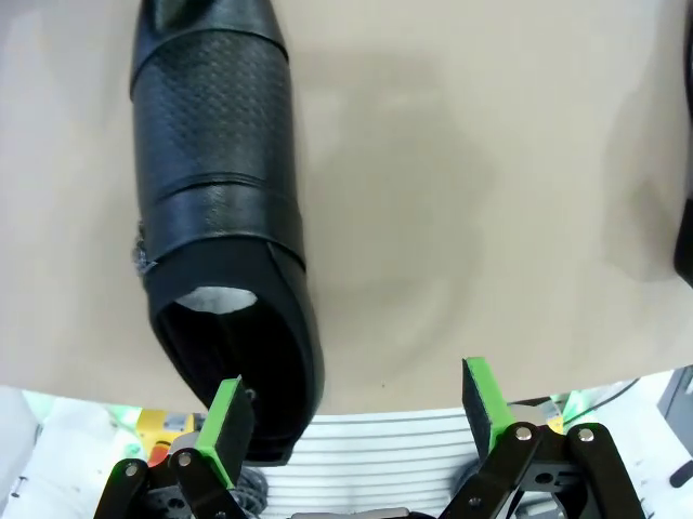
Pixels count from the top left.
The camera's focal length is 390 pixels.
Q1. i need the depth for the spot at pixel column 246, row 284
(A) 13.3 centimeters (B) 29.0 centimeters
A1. (A) 13.3 centimeters

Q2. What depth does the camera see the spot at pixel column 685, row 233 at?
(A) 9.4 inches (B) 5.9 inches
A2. (A) 9.4 inches

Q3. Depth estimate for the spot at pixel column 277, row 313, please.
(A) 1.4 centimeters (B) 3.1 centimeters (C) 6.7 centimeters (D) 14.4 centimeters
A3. (D) 14.4 centimeters

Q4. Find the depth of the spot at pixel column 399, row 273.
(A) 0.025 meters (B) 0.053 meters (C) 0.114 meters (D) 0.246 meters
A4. (D) 0.246 meters

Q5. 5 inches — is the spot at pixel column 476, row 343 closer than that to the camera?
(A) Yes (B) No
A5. (B) No

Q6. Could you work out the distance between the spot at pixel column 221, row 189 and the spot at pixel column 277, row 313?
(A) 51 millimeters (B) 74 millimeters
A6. (A) 51 millimeters

